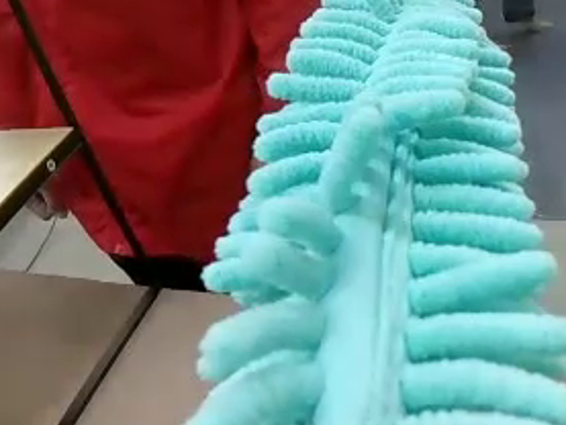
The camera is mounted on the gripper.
* **depth of pixel 31,266:** 229.7 cm.
* **nearer to lens (pixel 182,86 / pixel 58,336):** Pixel 58,336.
* **more distant: pixel 25,242 or pixel 176,1:** Pixel 25,242.
* **est. distance pixel 25,242 to pixel 58,336:** 197.7 cm.
* **pixel 3,332 or pixel 213,82 farther away:** Pixel 213,82.
